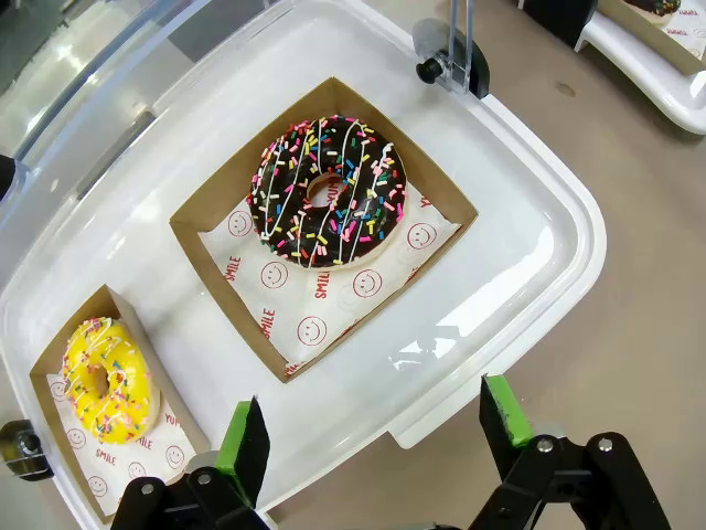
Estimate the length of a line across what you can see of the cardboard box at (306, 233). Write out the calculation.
Actual size ≈ 14.9 cm
Edges: (221, 308), (411, 142)
Size in the image = √((411 − 221)² + (308 − 142)²) = 252 px
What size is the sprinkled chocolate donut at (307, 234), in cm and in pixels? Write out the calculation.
Actual size ≈ 8.8 cm
Edges: (253, 213), (403, 171)
Size in the image = √((403 − 253)² + (213 − 171)²) = 156 px
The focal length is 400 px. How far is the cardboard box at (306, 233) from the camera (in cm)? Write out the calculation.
Distance = focal length × actual size / size in the image = 400 × 14.9 / 252 = 23.7 cm
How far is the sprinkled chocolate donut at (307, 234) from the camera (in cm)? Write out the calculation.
Distance = focal length × actual size / size in the image = 400 × 8.8 / 156 = 22.6 cm
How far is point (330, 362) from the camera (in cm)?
24.0
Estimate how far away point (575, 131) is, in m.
0.238
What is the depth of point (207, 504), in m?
0.080
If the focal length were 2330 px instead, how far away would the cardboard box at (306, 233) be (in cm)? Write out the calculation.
Distance = focal length × actual size / size in the image = 2330 × 14.9 / 252 = 137.8 cm
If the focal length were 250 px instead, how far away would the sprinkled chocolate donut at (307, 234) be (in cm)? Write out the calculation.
Distance = focal length × actual size / size in the image = 250 × 8.8 / 156 = 14.1 cm
